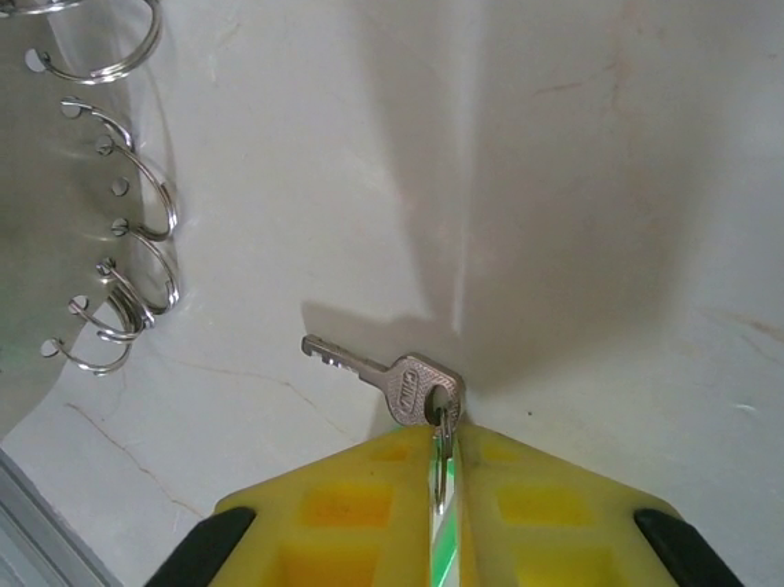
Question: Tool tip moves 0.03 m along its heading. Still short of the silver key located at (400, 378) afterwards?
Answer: no

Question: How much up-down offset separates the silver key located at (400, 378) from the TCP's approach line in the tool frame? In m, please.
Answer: 0.007 m up

